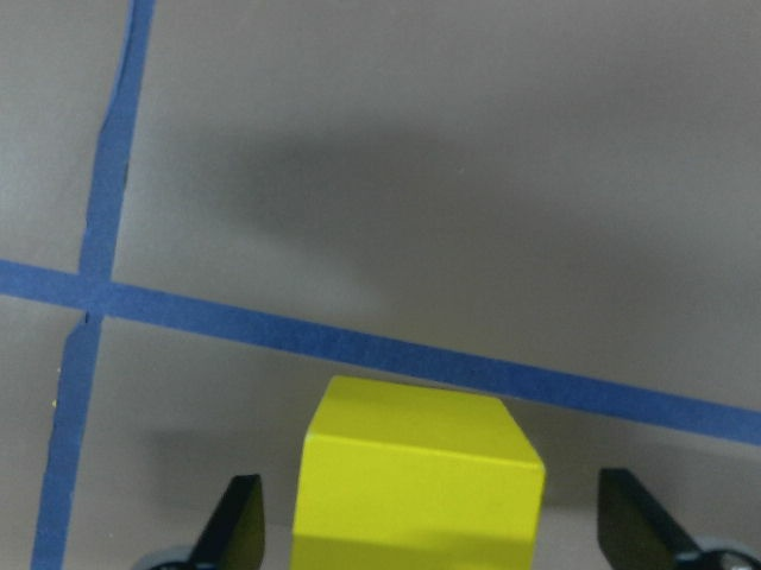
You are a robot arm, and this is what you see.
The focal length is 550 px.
move to the yellow block near (421, 477) in tool frame = Left by 0 centimetres / up by 2 centimetres / back by 5 centimetres
